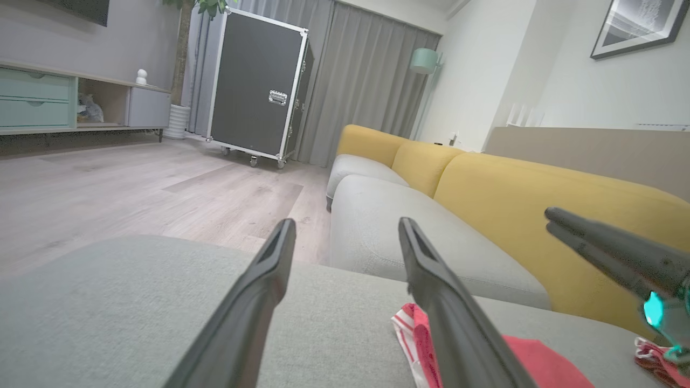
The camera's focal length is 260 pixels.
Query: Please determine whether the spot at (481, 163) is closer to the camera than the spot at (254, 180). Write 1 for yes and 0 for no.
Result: 1
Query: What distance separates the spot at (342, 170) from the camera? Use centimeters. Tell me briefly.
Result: Looks like 181 centimeters.
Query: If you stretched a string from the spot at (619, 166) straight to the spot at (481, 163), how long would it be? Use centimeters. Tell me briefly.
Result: About 51 centimeters, straight-line.
